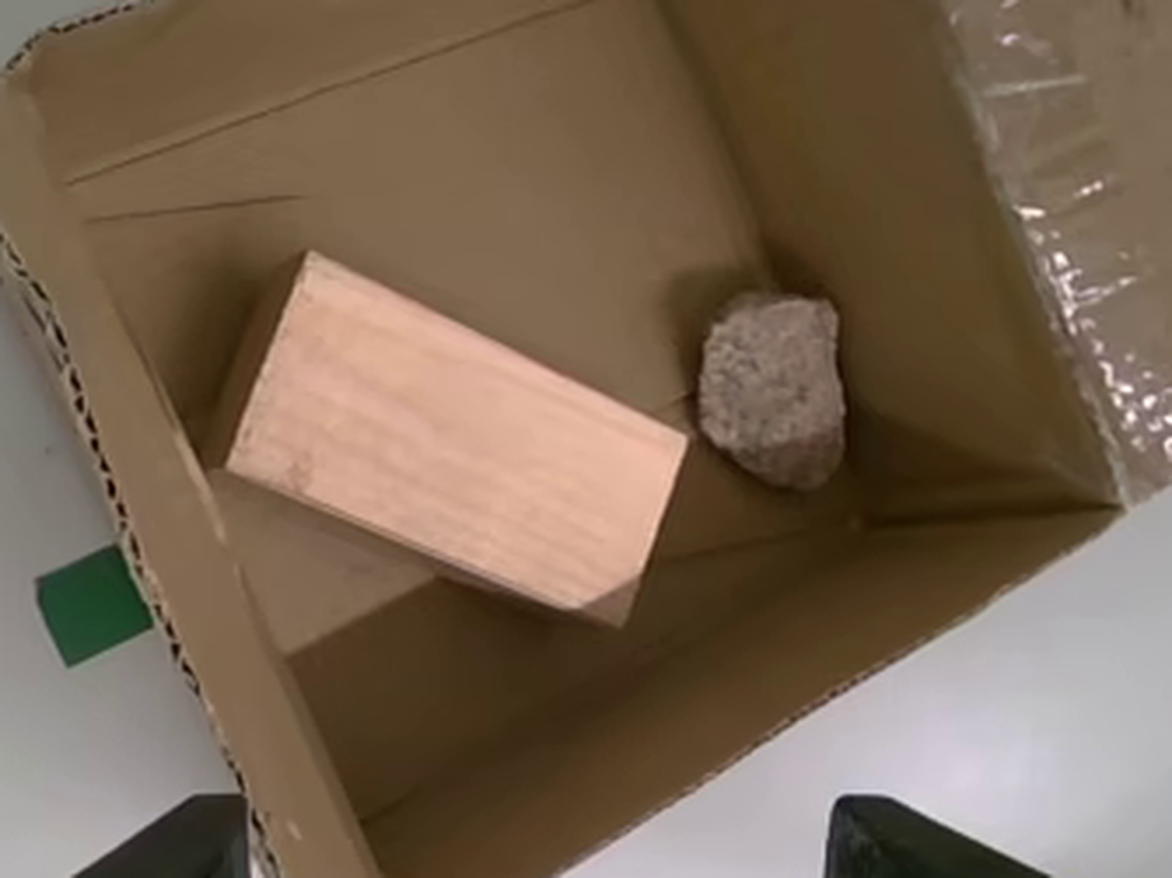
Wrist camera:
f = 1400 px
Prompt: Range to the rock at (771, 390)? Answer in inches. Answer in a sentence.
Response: The rock at (771, 390) appears at a camera distance of 18 in.

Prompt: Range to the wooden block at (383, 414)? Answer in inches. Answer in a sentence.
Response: The wooden block at (383, 414) appears at a camera distance of 15 in.

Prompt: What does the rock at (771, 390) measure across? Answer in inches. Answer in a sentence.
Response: The rock at (771, 390) is approximately 2 in in width.

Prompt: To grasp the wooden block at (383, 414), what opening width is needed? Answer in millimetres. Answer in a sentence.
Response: The width of the wooden block at (383, 414) is 62 mm.

